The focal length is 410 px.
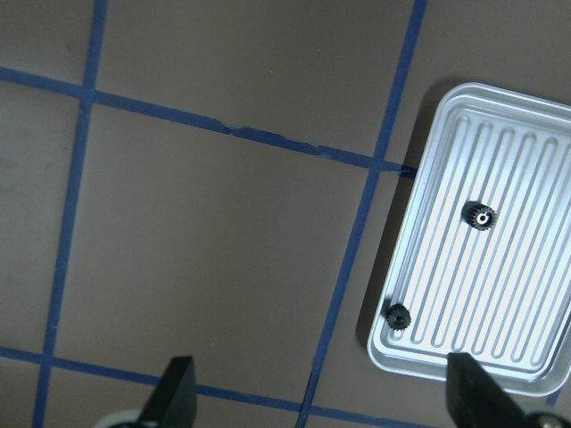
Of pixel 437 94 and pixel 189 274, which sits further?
pixel 189 274

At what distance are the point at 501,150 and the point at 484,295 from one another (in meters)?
0.131

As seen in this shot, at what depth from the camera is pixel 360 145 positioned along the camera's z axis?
0.341 metres

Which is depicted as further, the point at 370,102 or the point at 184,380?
the point at 370,102

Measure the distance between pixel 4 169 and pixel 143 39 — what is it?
0.157 m

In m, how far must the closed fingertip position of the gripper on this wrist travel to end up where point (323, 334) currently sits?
0.224

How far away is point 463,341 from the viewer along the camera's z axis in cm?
38.2

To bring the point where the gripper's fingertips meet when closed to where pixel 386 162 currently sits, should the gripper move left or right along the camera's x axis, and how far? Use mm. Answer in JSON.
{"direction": "right", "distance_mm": 69}

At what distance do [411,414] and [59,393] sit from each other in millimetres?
334

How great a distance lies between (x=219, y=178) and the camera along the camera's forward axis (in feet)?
1.125

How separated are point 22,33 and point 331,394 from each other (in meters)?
0.402

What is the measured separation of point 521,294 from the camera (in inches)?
14.73

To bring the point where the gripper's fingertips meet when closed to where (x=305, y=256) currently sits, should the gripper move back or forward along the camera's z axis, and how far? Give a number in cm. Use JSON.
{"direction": "forward", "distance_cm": 20.0}

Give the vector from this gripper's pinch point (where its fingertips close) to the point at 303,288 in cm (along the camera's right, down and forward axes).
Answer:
(0.1, 0.9, 20.7)

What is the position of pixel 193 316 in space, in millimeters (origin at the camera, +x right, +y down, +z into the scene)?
(-87, 94, 369)

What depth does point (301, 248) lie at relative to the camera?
35.8 centimetres

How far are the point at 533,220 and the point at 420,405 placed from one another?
7.97 inches

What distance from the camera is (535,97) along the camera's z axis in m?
0.329

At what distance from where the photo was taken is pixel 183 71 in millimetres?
324

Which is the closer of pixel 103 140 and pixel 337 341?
pixel 103 140

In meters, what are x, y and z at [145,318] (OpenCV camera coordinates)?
(-0.129, 0.096, 0.368)

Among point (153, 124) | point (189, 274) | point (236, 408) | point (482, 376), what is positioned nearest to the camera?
point (482, 376)

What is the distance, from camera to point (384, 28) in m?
0.322

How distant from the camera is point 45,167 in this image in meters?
0.336

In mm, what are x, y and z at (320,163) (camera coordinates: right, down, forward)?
(25, -40, 343)

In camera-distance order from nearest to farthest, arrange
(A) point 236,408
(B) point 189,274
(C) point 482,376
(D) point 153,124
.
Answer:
(C) point 482,376 → (D) point 153,124 → (B) point 189,274 → (A) point 236,408

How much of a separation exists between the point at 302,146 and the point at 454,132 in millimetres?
125
